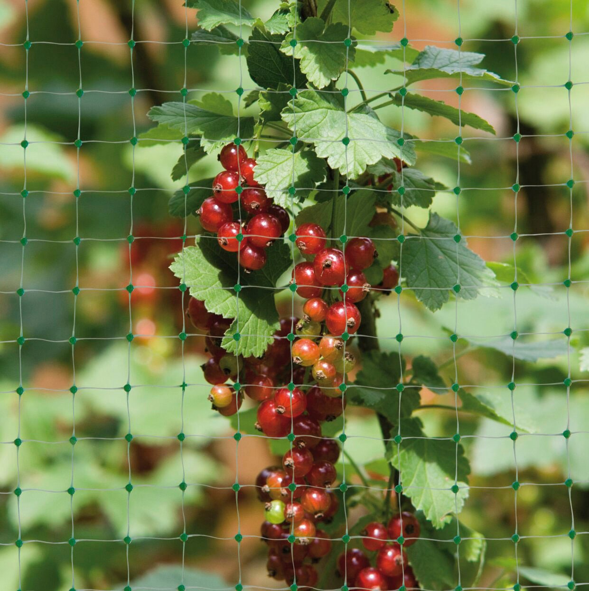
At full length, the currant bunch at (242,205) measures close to 36 mm.
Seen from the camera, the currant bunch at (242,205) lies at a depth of 331 mm.
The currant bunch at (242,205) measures 23 mm across.
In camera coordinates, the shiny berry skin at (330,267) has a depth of 311 mm.
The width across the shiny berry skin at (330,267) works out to 10 mm.
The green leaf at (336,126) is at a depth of 309 mm.
